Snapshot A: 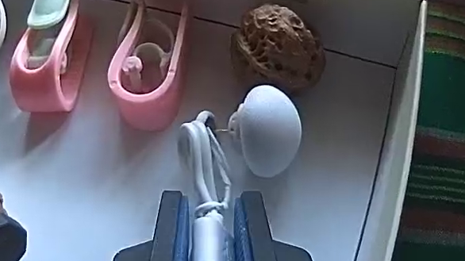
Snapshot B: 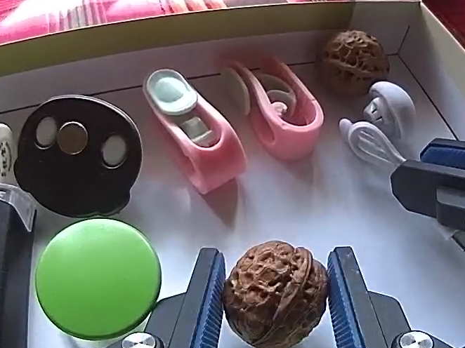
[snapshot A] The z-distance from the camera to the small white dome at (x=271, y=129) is 13.2 cm.
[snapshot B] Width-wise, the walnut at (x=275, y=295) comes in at 2.7 cm.
